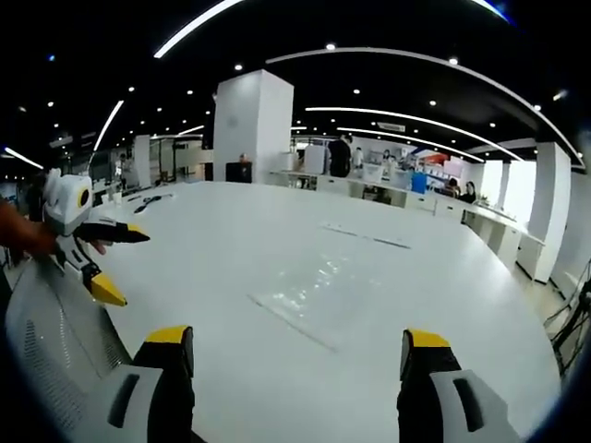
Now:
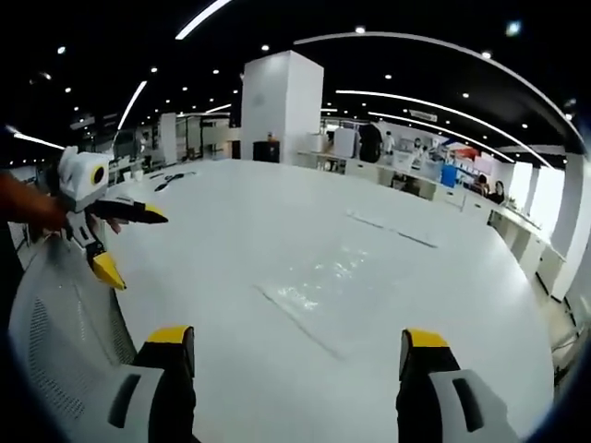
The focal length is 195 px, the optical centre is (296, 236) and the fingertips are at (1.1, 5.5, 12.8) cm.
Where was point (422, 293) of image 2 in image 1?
[403, 289]
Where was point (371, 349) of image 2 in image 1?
[363, 341]
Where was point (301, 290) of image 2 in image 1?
[288, 295]
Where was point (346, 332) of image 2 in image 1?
[336, 328]
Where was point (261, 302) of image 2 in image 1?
[252, 308]
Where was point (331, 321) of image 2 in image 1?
[320, 320]
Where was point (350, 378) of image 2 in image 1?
[347, 369]
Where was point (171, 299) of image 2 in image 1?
[162, 311]
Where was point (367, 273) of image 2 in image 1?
[349, 277]
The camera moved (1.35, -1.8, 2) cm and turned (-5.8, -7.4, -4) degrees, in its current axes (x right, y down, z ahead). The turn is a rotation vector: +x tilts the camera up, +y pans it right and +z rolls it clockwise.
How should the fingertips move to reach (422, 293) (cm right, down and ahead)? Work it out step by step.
Same point in image 1: (403, 289)
Lens distortion: too large to triangulate
Depth by eye ≈ 28.5 cm
Right of the camera ≈ 22.4 cm
Down from the camera ≈ 10.2 cm
From the fingertips = (right, down, depth) - fingertips = (22.4, 10.2, 28.5) - (1.1, 5.5, 12.8) = (21.3, 4.7, 15.7) cm
Between the fingers? no
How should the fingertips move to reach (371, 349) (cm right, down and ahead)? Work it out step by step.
Same point in image 1: (363, 341)
Lens distortion: too large to triangulate
Depth by eye ≈ 19.8 cm
Right of the camera ≈ 9.2 cm
Down from the camera ≈ 14.0 cm
From the fingertips = (right, down, depth) - fingertips = (9.2, 14.0, 19.8) - (1.1, 5.5, 12.8) = (8.1, 8.5, 7.0) cm
Between the fingers? no
